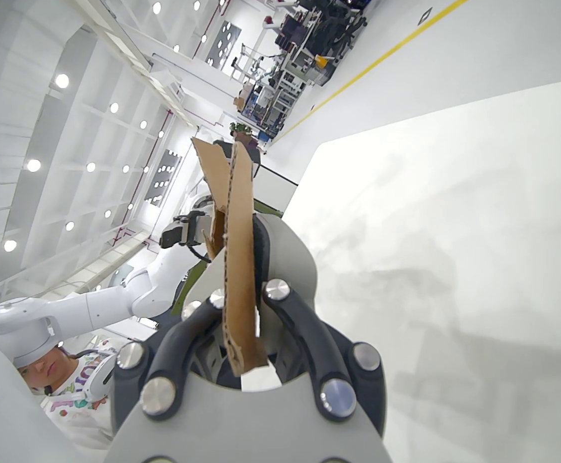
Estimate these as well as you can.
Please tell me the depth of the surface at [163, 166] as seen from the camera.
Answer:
573.4 cm.
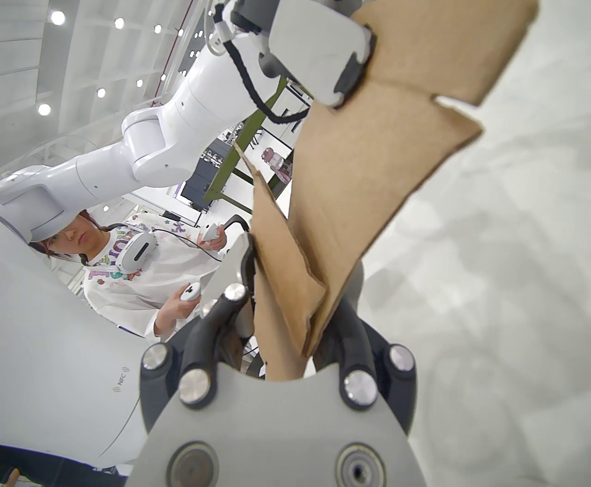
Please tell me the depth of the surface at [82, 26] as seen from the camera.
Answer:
302.2 cm.
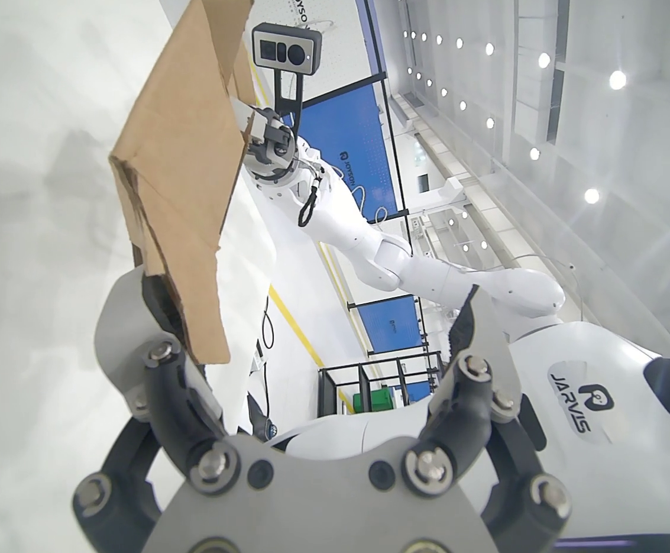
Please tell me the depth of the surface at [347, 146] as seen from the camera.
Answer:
289.4 cm.
